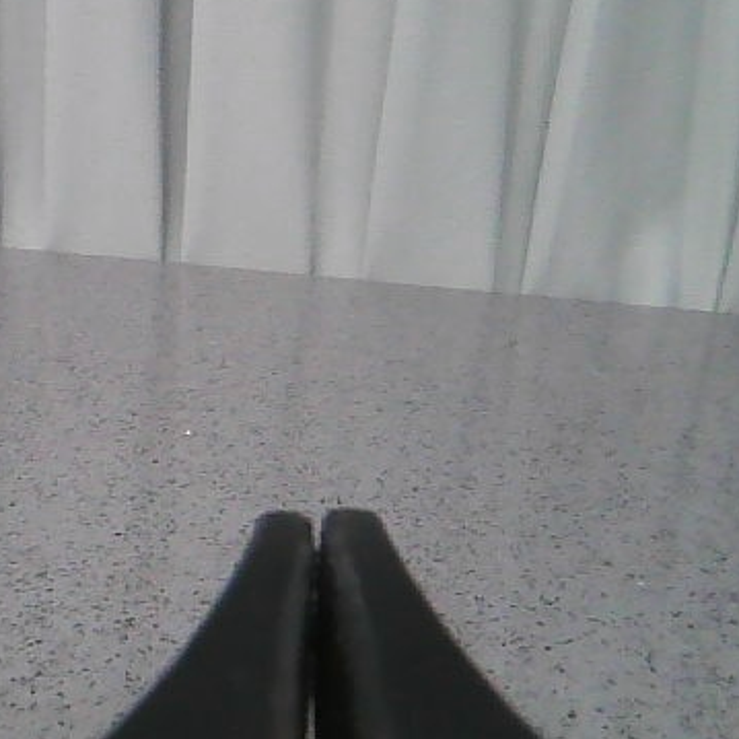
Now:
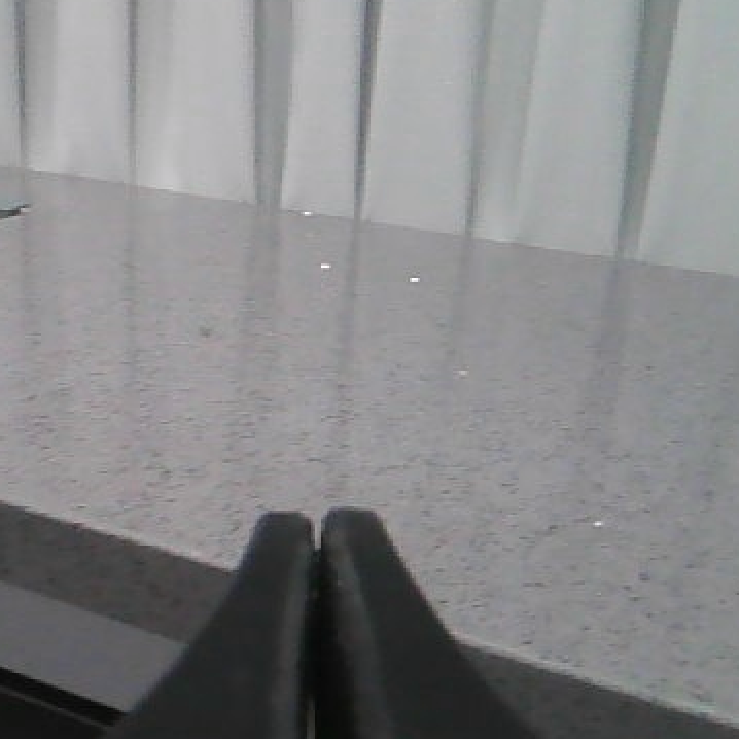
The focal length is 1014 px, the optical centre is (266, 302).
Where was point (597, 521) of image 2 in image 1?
out of view
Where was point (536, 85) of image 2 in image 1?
[44, 64]
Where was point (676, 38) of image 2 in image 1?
[190, 7]
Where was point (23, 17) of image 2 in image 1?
out of view
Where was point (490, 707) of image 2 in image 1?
on the gripper
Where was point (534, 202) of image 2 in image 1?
[61, 204]
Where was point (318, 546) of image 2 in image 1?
on the gripper
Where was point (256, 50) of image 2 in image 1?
out of view
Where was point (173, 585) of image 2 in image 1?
out of view
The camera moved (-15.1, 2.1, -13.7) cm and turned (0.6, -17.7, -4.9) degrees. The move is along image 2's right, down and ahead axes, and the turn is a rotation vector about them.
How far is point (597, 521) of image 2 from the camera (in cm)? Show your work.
In image 1: out of view, so can't triangulate
Depth by eye ≈ 43.7 cm
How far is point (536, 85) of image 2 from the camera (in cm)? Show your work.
In image 1: (44, 64)
Lens distortion: small
Without the rotation = (44, 64) rotated by (-0.6, 17.7, 4.9) degrees = (381, 75)
Disparity in x = 381 − 536 = -155 px
Pixels from centre = 381 − 266 = 115 px
Depth = (focal length × move right − pixels from centre × move ahead) / disparity = (1014 × (-15.1) − 115 × (-13.7)) / (-155) = (-15311.4 − (-1575.5)) / (-155) = -13735.9 / (-155) = 88.6 cm
